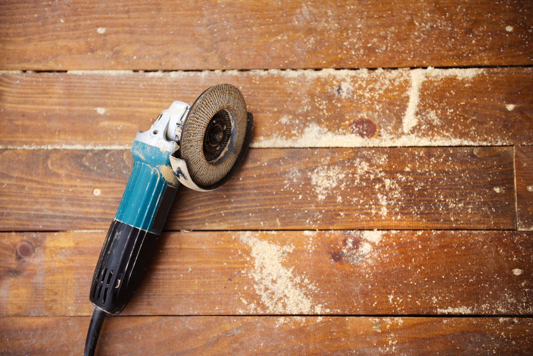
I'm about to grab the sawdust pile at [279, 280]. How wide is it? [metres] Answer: 0.075 metres
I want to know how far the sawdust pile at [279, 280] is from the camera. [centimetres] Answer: 53.3 centimetres
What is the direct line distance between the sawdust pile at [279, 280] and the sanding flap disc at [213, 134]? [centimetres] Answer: 20.7 centimetres
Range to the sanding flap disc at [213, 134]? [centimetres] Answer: 47.7 centimetres
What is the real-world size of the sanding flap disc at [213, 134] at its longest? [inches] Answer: 4.8 inches
